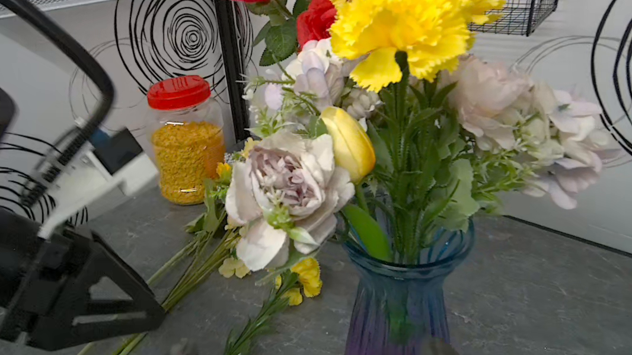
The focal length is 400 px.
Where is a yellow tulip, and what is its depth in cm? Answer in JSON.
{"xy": [354, 154], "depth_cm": 23.5}
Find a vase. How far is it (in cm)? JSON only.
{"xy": [398, 305], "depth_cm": 28.0}
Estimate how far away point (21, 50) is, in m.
0.66
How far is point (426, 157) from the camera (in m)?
0.26
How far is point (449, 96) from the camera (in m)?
0.25
